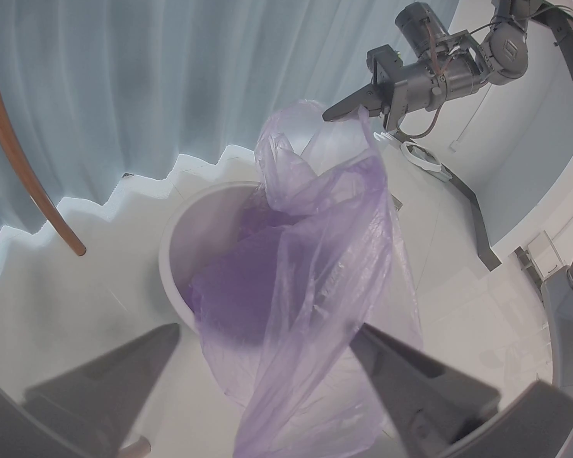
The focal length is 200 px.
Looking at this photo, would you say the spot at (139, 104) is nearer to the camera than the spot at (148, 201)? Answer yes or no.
Yes.

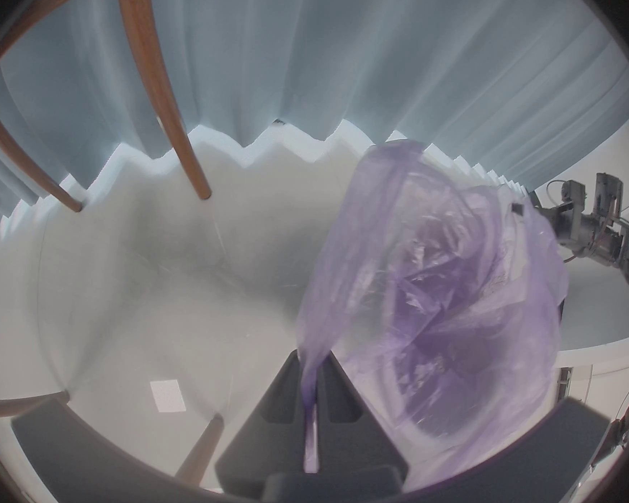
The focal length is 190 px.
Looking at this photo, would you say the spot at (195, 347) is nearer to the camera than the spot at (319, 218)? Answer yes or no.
Yes.

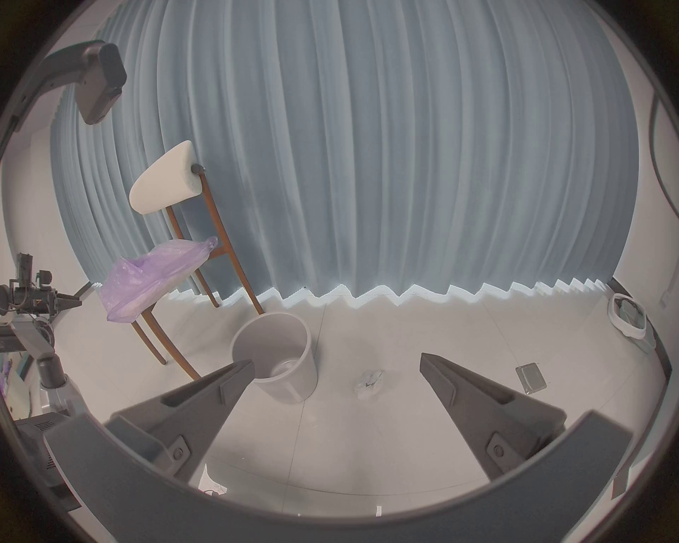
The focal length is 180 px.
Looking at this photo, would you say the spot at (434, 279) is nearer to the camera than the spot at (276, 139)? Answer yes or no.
No.

